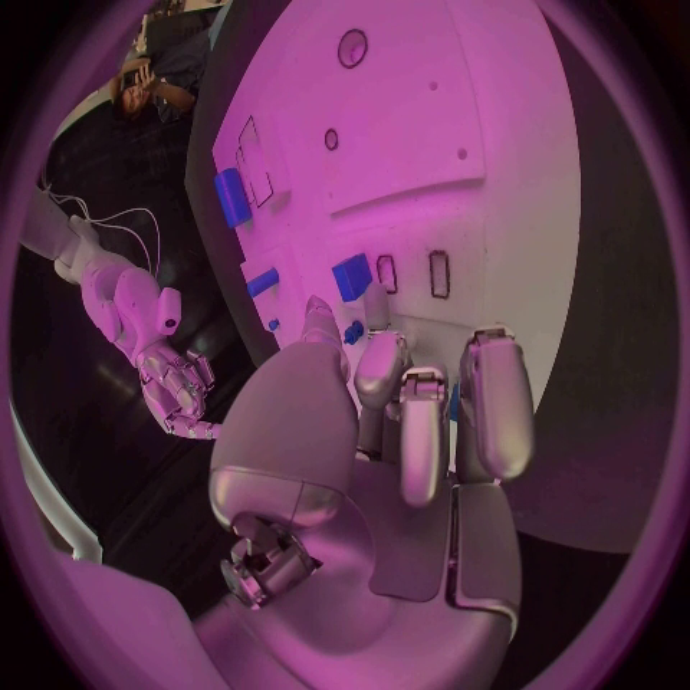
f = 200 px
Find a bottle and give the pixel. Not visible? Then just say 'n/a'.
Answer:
n/a
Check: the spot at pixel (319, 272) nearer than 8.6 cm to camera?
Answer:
No
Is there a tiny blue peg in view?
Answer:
Yes
